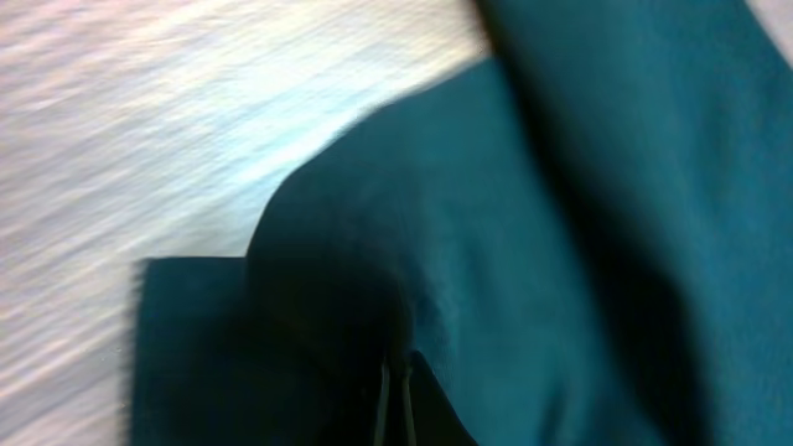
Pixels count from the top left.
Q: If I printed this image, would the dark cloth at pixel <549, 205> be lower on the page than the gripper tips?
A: No.
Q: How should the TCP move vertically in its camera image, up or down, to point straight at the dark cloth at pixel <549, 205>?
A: Up.
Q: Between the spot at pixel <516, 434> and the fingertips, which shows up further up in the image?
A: The fingertips.
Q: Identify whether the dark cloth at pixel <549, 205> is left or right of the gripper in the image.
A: Right.
